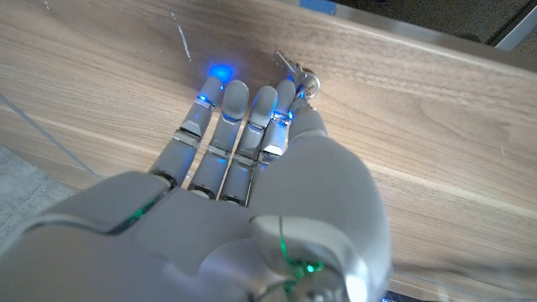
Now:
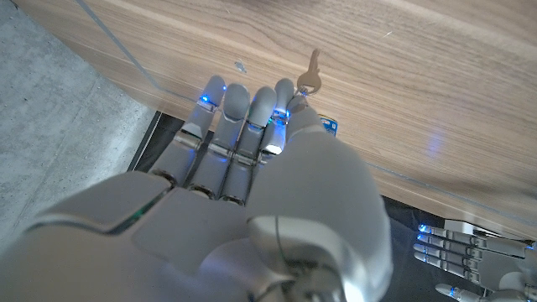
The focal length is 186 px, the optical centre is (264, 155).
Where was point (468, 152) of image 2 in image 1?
[404, 240]
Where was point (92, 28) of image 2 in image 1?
[45, 143]
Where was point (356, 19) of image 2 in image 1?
hidden
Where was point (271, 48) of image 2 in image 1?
hidden
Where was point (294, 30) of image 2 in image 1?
hidden
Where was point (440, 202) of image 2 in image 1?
[411, 286]
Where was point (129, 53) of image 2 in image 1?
[82, 161]
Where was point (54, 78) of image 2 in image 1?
out of view
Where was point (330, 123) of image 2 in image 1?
hidden
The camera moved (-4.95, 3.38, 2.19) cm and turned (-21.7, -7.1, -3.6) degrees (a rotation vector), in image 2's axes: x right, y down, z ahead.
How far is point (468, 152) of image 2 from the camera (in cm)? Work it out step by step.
Match in image 1: (404, 240)
Lens distortion: small, but non-square pixels can throw off triangulation
Estimated depth ≈ 29.5 cm
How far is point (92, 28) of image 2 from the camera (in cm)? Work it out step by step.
Match in image 1: (45, 143)
Lens distortion: small, but non-square pixels can throw off triangulation
Estimated depth ≈ 35.3 cm
